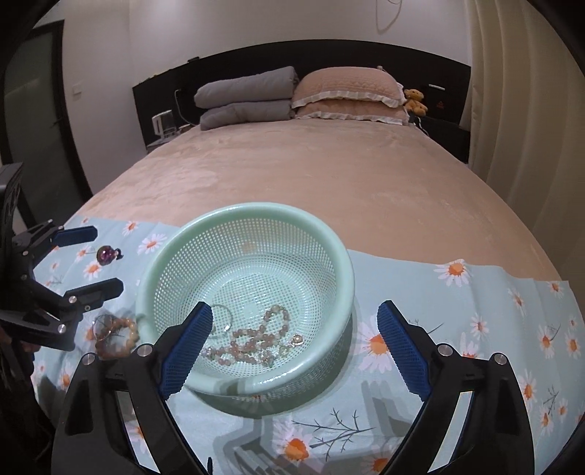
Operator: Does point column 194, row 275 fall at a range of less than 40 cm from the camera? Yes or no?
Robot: yes
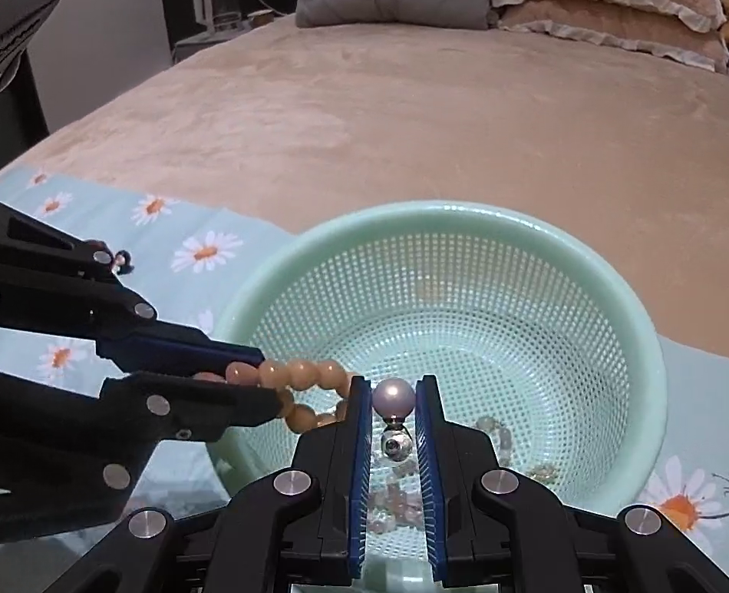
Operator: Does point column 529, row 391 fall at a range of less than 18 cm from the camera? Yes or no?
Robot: no
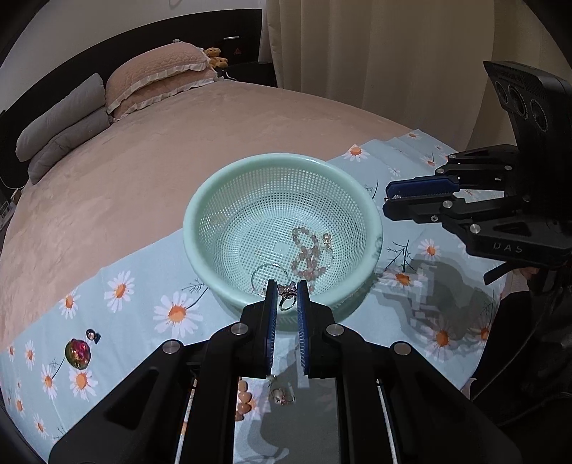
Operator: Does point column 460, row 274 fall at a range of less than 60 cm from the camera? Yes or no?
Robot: yes
